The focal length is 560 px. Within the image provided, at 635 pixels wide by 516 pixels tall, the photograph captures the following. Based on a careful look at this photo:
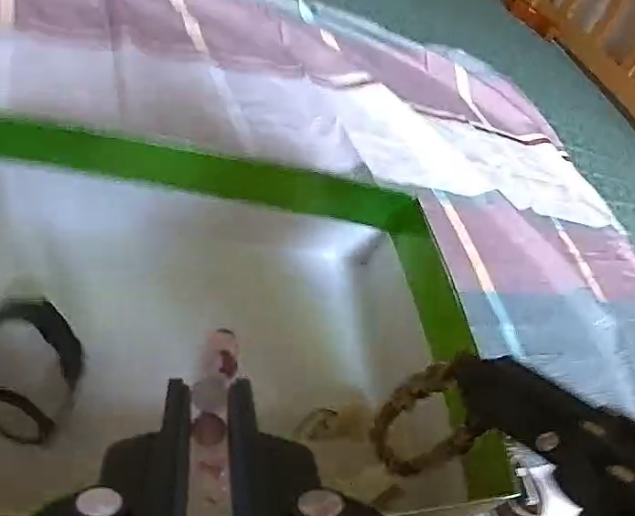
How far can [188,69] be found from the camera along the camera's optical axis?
0.484 metres

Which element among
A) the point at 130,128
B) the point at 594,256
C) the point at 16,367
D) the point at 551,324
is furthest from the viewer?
the point at 594,256

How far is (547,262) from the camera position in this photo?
53.0 cm

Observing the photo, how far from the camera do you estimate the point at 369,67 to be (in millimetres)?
651

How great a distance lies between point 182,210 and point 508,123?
0.567 meters

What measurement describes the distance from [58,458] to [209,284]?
0.142 m

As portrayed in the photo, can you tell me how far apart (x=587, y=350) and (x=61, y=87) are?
0.511 metres

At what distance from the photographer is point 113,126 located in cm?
39.0

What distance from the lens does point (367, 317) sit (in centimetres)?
37.5

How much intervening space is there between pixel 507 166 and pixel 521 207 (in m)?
0.084

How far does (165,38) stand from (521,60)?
844 mm

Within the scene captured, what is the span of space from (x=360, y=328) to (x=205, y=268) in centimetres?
10.8

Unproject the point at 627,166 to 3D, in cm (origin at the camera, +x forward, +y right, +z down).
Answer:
(97.7, 61.7, -17.3)

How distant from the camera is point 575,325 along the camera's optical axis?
0.495 meters

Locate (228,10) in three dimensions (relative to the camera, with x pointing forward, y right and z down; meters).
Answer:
(0.591, -0.093, -0.282)

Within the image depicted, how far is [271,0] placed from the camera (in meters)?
0.645

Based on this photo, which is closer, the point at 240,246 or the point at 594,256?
the point at 240,246

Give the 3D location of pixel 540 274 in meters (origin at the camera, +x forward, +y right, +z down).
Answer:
(0.519, 0.219, 0.016)

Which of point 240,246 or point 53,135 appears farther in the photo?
point 240,246

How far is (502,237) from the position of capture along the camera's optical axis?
53.2 centimetres

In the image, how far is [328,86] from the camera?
0.572 m

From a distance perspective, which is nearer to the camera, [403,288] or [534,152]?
[403,288]

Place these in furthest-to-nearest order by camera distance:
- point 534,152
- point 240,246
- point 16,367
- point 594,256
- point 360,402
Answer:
point 534,152, point 594,256, point 240,246, point 360,402, point 16,367
